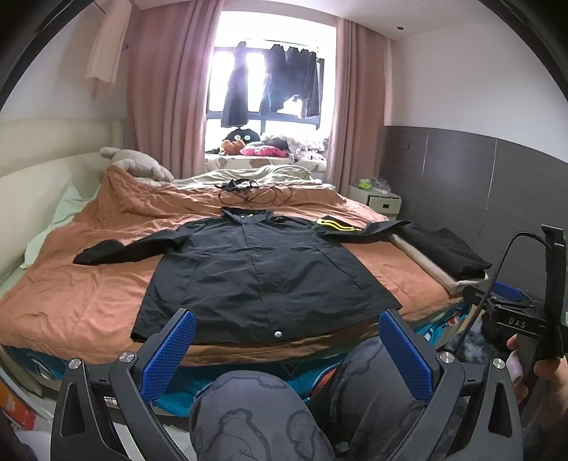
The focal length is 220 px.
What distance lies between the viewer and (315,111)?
2.051 metres

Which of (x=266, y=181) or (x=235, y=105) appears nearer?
(x=266, y=181)

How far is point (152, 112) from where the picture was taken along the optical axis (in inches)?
53.24

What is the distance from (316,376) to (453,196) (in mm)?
1694

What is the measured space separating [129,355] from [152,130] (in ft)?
6.650

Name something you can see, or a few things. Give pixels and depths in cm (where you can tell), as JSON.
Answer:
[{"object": "large black jacket", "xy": [258, 269], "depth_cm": 54.9}, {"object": "orange bedspread", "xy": [82, 301]}]

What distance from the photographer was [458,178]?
4.162ft

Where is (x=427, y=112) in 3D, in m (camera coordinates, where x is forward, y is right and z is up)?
(1.420, 1.299, 1.226)

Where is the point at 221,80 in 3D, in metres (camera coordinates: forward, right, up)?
(2.100, -0.817, 2.104)

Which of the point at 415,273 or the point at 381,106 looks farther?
the point at 381,106

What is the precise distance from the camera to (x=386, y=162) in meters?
2.086

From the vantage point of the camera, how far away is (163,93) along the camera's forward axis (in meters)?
1.303

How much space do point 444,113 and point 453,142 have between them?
0.297 m

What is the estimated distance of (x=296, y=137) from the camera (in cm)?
211.9

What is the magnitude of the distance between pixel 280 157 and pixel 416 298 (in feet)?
6.109

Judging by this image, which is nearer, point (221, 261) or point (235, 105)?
point (221, 261)

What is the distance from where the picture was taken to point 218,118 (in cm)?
228.6

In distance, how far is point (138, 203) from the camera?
903 mm
